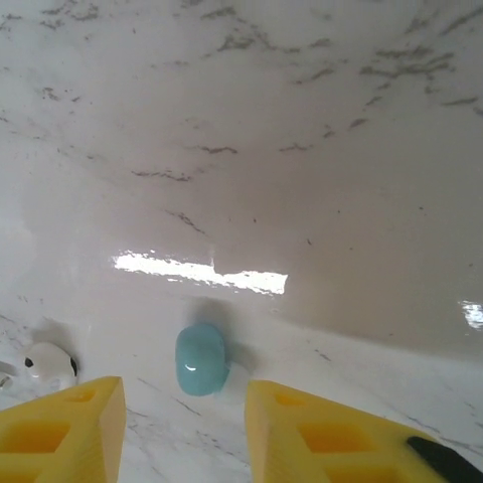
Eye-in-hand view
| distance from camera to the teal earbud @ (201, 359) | 108 mm. |
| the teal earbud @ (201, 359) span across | 15 mm. |
